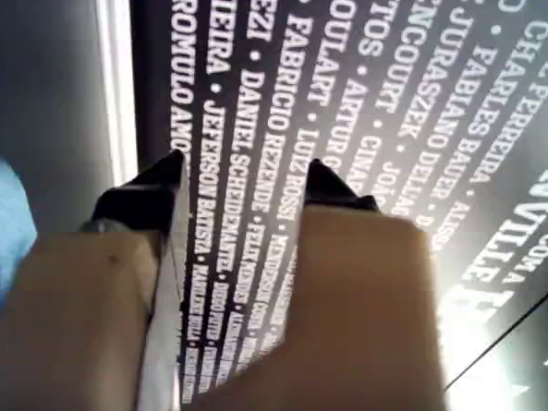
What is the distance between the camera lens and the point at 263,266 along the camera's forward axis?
0.924 m

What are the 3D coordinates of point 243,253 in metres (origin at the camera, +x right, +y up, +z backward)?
(-0.056, -0.089, -0.898)

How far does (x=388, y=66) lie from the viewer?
1.961 ft

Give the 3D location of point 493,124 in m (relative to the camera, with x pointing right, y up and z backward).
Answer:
(0.290, 0.108, -0.656)

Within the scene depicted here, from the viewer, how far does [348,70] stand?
604mm

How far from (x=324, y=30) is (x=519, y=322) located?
2.591ft

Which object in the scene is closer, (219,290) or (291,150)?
(291,150)

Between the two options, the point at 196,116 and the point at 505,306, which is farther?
the point at 505,306

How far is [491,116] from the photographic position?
2.121 feet

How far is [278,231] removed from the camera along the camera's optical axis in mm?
843

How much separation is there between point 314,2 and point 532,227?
52.9cm

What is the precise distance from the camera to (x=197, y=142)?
700 mm

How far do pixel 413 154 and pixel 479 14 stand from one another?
21.2 centimetres

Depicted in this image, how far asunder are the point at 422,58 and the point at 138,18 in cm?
33.9

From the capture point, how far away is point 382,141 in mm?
686

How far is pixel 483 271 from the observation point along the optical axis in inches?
35.57

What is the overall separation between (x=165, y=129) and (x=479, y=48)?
0.414 metres

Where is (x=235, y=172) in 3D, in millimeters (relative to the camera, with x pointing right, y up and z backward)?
(-59, 51, -742)

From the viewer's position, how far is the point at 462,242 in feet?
2.767

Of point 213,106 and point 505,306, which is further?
point 505,306

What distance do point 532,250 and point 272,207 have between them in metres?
0.458
